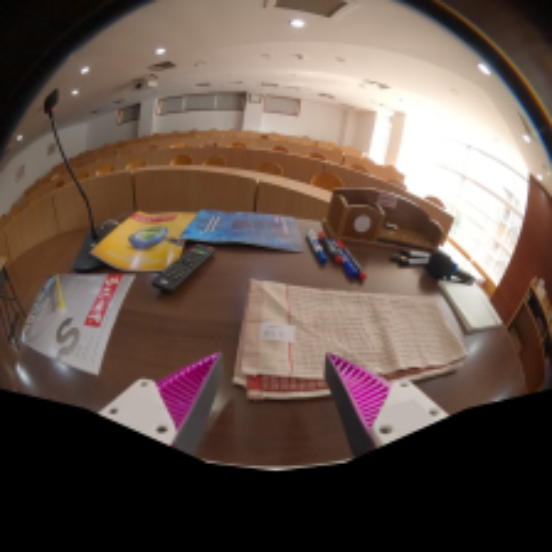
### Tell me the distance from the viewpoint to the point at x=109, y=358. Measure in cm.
about 20.5 cm

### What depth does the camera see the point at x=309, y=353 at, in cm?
about 25.3 cm

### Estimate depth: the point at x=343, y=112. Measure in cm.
about 525.6 cm

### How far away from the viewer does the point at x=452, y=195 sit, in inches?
about 129.9 in

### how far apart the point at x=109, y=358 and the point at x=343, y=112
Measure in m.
about 7.813 m

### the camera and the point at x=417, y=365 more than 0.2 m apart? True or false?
true

